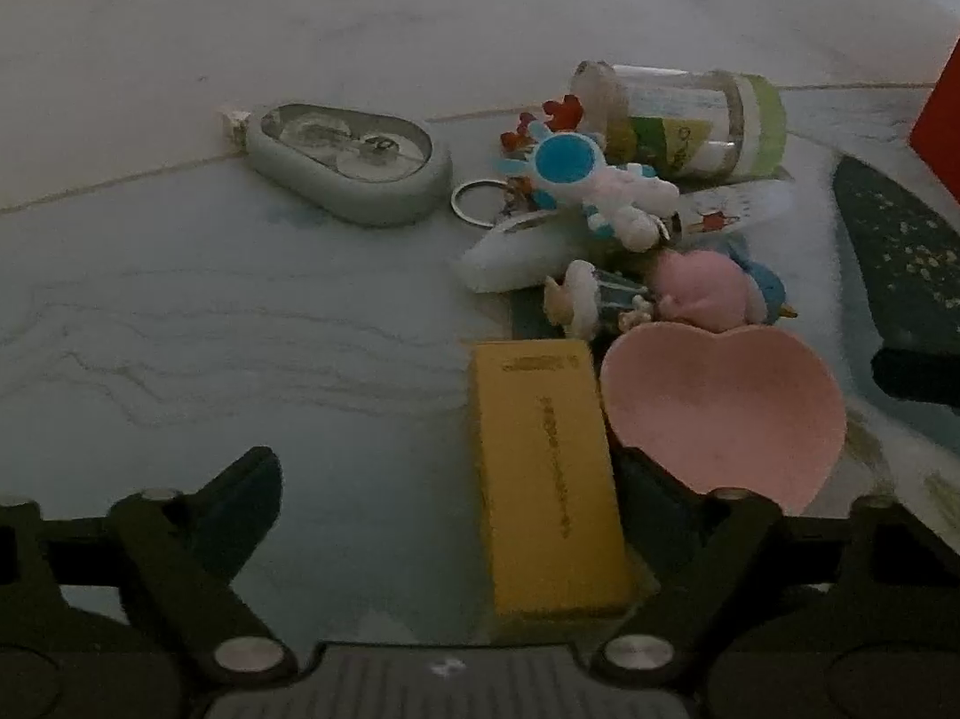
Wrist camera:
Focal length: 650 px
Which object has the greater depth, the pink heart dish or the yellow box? The pink heart dish.
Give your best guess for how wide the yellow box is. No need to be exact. Roughly 27 millimeters.
